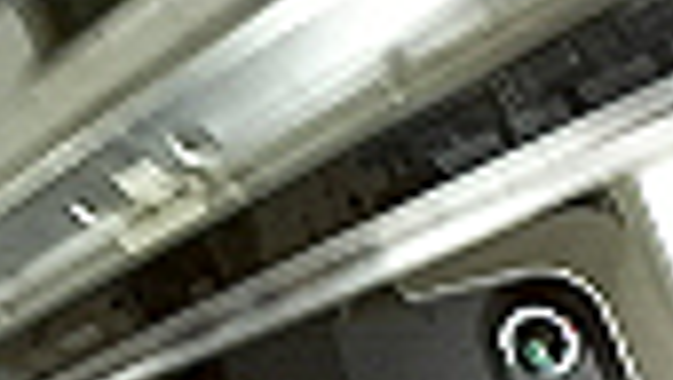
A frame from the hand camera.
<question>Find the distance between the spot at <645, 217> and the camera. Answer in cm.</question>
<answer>Looks like 74.5cm.</answer>
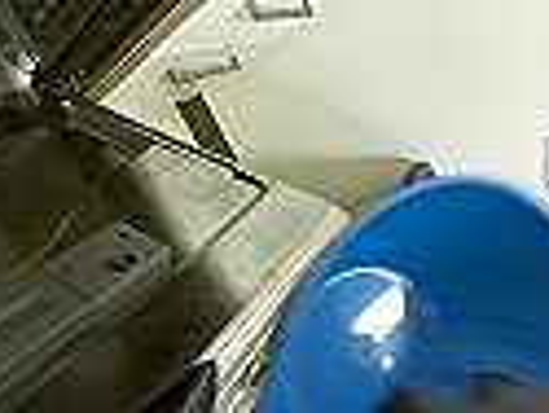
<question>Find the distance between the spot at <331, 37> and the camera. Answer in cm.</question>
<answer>Looks like 95.0cm.</answer>
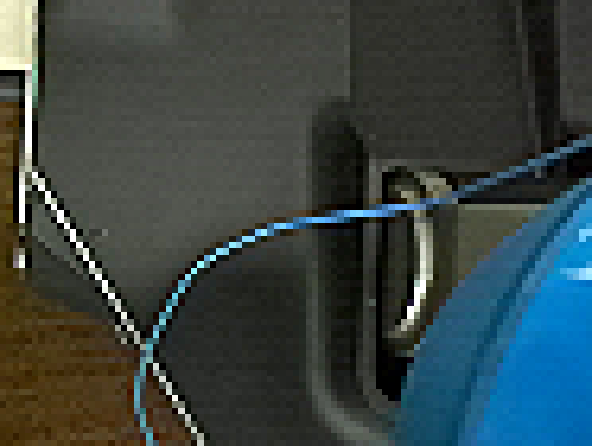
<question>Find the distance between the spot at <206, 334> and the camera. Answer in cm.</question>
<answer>Looks like 37.3cm.</answer>
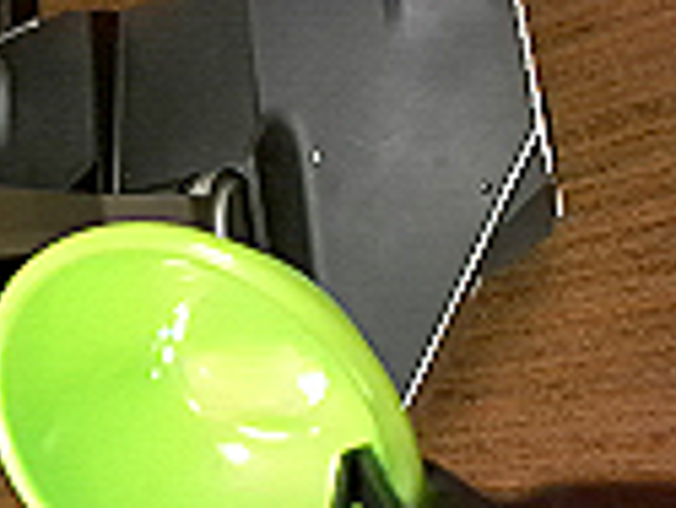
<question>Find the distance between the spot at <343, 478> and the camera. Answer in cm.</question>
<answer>Looks like 11.5cm.</answer>
